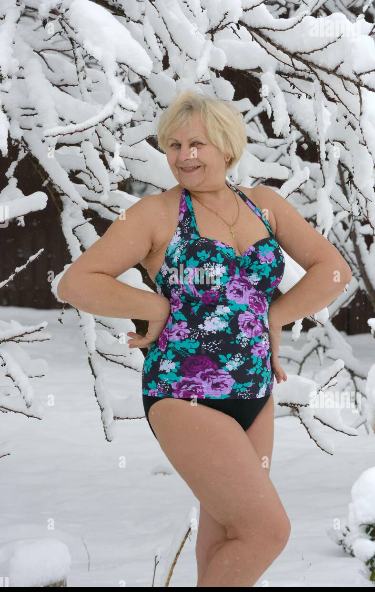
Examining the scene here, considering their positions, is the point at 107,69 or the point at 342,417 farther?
the point at 342,417

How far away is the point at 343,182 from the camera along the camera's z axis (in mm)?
4654

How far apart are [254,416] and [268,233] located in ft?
1.80

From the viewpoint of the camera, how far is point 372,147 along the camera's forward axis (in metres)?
2.62

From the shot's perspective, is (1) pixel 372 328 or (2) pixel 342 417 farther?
(2) pixel 342 417

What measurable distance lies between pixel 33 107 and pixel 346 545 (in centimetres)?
234

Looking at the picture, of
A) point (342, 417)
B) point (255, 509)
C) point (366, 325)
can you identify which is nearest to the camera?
point (255, 509)

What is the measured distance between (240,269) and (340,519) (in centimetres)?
216

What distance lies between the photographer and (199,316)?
2.11 meters

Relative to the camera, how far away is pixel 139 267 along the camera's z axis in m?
5.31

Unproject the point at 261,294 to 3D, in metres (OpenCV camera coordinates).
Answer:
(0.22, 0.00, 2.21)

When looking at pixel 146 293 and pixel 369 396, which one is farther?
pixel 369 396

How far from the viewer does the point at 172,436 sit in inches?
80.2

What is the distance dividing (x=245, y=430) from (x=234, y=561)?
0.37m

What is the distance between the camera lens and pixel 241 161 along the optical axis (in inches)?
134

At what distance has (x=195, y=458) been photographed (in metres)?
2.00

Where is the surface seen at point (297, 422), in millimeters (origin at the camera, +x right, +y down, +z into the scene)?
(1007, 1160, 6936)

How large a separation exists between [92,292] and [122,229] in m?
0.20

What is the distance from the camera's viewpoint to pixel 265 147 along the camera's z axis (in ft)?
15.6

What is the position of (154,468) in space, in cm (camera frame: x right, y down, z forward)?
(-23, 121, 529)

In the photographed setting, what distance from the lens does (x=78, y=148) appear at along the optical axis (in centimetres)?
385

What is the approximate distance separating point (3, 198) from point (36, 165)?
8.8 inches

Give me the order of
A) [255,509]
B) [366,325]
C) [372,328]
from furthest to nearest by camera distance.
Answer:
[366,325] > [372,328] > [255,509]
